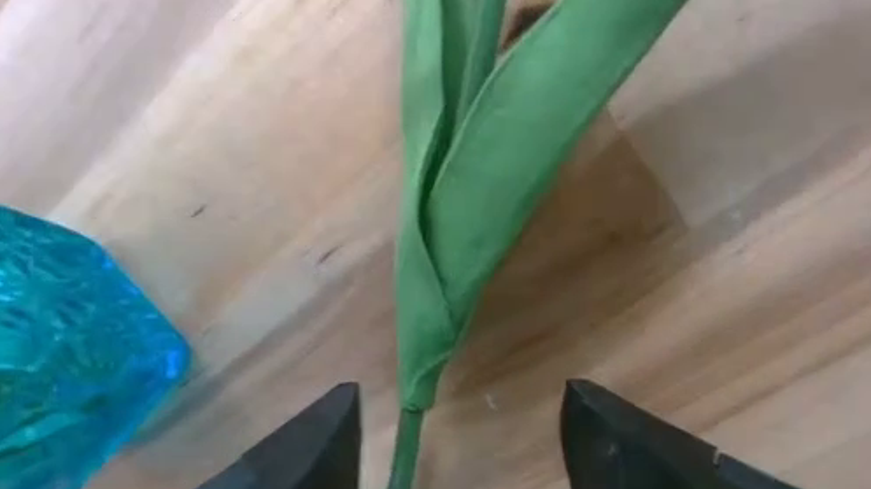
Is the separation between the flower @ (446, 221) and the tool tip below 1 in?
No.
